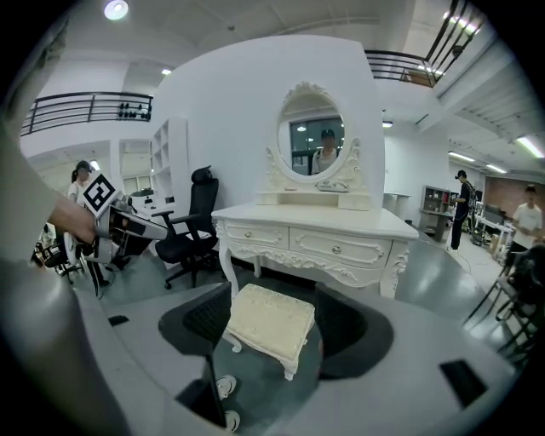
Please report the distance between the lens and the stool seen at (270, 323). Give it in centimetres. 41.3 centimeters
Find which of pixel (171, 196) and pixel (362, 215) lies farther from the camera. pixel (171, 196)
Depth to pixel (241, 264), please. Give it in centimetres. 143.2 centimeters
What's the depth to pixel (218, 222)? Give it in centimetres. 74.5 centimeters
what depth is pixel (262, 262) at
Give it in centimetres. 124.7 centimeters
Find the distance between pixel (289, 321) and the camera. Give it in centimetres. 41.6 centimeters
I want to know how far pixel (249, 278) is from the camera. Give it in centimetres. 124.6 centimeters
